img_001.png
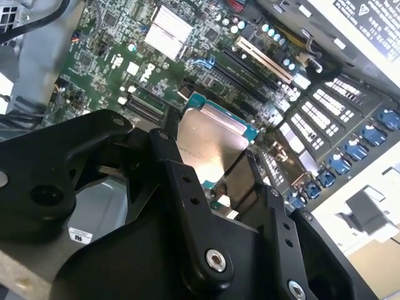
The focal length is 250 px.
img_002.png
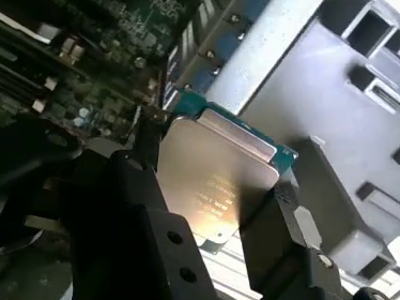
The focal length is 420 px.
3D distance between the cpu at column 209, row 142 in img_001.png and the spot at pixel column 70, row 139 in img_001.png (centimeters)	8.2
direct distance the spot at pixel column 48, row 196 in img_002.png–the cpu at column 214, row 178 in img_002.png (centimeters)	5.4
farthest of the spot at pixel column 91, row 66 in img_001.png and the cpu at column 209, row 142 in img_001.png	spot at pixel column 91, row 66 in img_001.png
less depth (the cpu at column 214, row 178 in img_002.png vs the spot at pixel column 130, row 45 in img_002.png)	cpu at column 214, row 178 in img_002.png
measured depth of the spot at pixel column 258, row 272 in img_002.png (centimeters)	13.2
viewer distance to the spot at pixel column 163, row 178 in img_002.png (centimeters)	13.9
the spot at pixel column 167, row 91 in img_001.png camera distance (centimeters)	33.0
